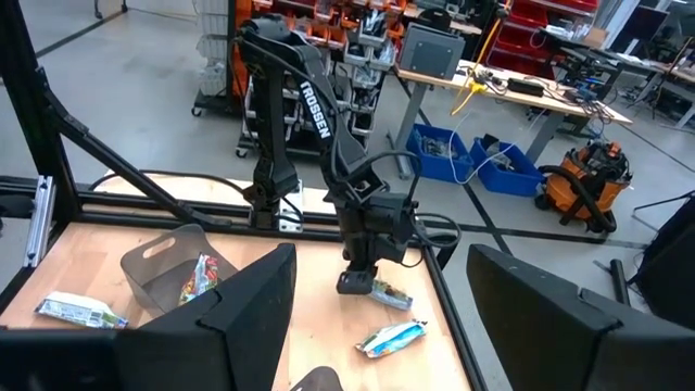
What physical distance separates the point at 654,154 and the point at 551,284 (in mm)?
5859

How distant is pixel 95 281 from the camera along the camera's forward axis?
58.1cm

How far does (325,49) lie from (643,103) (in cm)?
680.1

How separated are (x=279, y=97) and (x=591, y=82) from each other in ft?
12.493

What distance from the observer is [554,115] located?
111.93 inches

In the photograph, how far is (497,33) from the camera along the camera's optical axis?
14.607 feet

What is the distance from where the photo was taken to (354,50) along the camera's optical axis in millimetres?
2086

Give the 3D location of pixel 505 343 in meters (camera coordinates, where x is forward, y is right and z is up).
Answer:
(0.086, 0.038, -0.036)

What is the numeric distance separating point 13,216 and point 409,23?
2.036 metres

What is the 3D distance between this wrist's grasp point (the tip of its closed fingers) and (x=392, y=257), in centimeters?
52.5

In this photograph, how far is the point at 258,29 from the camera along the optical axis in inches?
20.75

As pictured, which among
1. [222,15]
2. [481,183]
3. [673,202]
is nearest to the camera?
[222,15]

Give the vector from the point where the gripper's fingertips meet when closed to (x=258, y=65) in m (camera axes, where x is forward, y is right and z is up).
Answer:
(0.442, -0.152, 0.226)

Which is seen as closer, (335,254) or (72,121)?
(72,121)

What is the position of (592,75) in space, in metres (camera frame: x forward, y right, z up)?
(3.183, 2.225, 1.117)

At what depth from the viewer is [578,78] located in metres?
3.097

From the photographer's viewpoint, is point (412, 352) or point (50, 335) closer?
point (50, 335)

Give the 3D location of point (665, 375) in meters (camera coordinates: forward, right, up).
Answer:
(0.048, 0.043, -0.024)

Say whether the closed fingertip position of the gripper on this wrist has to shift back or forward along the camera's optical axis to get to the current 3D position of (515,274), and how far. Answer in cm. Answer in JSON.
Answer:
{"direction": "back", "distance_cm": 2.7}

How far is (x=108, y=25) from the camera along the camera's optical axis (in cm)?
375.1

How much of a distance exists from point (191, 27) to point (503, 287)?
200.54 inches

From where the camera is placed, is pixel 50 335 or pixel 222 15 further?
pixel 222 15

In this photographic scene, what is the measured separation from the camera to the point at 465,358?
613mm

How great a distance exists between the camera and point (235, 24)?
2.297m

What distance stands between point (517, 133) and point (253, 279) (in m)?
4.104

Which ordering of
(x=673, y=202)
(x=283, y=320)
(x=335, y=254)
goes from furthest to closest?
(x=673, y=202), (x=335, y=254), (x=283, y=320)

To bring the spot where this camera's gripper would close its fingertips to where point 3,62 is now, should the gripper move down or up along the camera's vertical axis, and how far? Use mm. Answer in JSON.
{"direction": "up", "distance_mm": 202}
